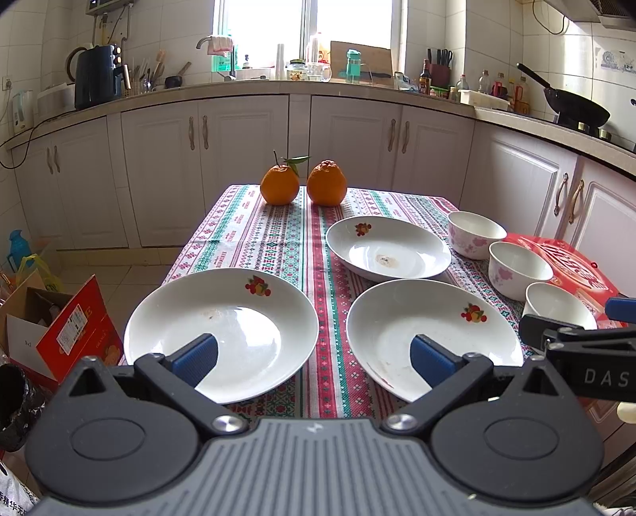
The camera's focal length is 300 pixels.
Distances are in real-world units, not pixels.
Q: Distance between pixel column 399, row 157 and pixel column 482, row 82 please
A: around 707 mm
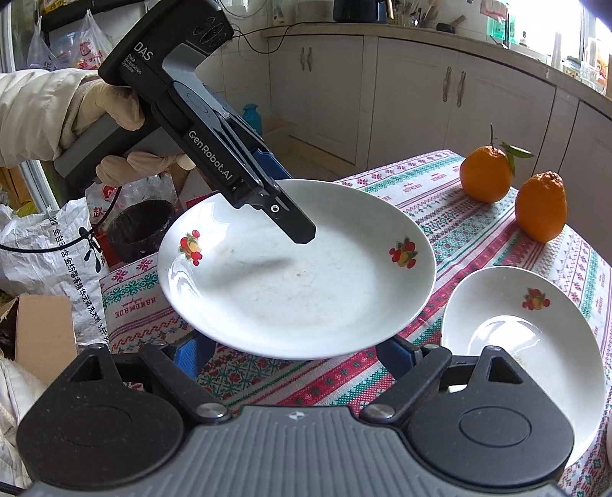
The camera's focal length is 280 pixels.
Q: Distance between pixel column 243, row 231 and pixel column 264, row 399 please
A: around 114 mm
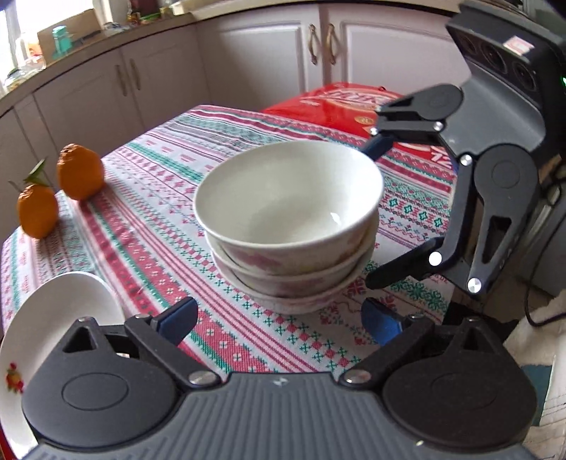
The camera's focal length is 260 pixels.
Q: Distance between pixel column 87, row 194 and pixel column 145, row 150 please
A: around 147 mm
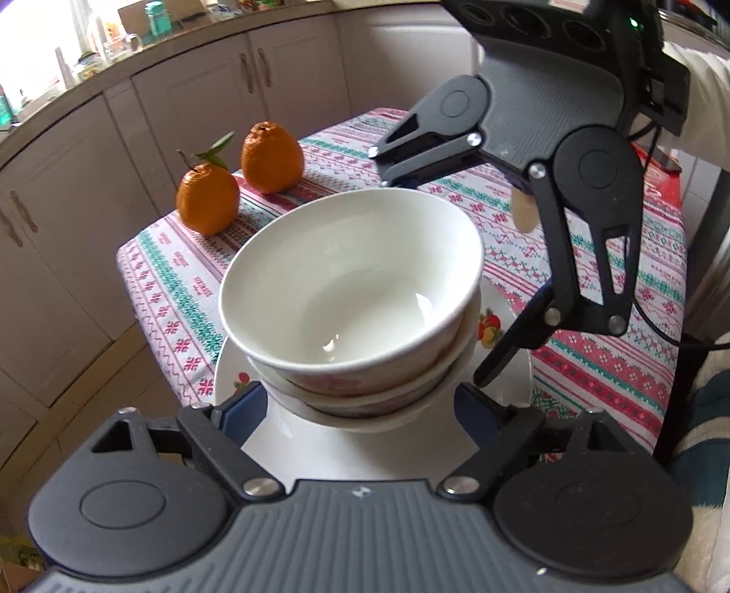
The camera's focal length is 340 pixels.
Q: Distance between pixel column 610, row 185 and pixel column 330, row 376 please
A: around 128 mm
